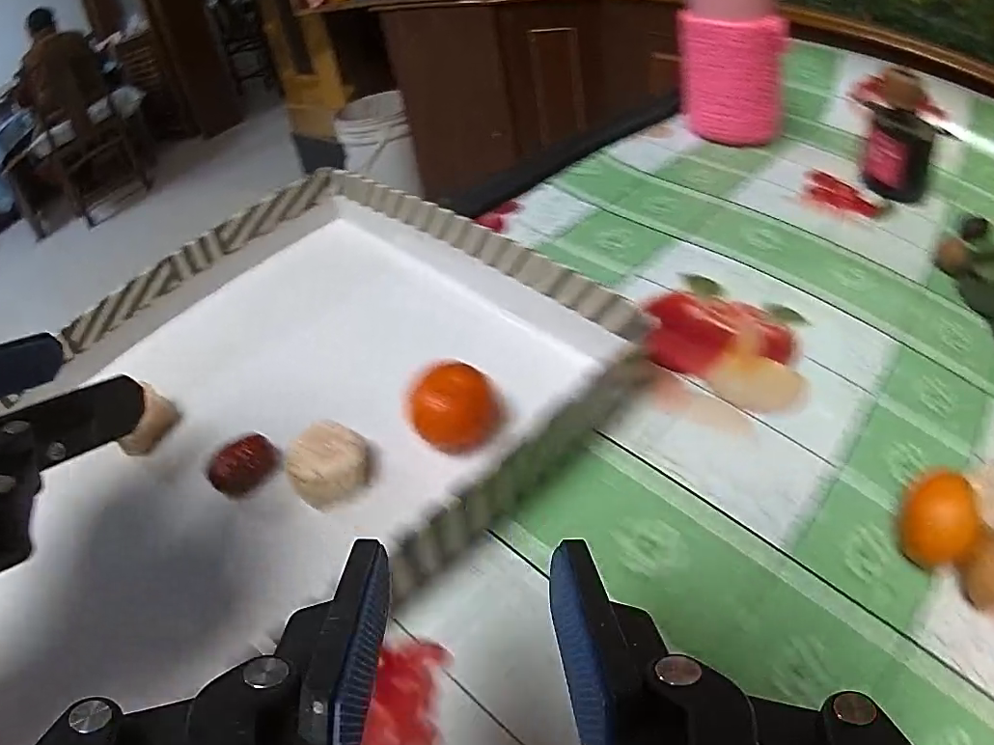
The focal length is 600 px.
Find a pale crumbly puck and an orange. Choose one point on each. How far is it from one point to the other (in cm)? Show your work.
Pale crumbly puck: at (328, 456), depth ≈ 21.0 cm
Orange: at (452, 404), depth ≈ 20.9 cm
Offset across the image ≈ 4.8 cm
Depth offset = 21.0 - 20.9 = 0.1 cm
Distance = sqrt(offset across the image^2 + depth offset^2) = sqrt(4.8^2 + 0.1^2) = 4.8 cm
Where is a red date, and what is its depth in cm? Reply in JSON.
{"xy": [248, 461], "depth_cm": 22.0}
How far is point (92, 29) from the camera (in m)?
3.185
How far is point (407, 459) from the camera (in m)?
0.225
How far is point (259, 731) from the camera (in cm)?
6.6
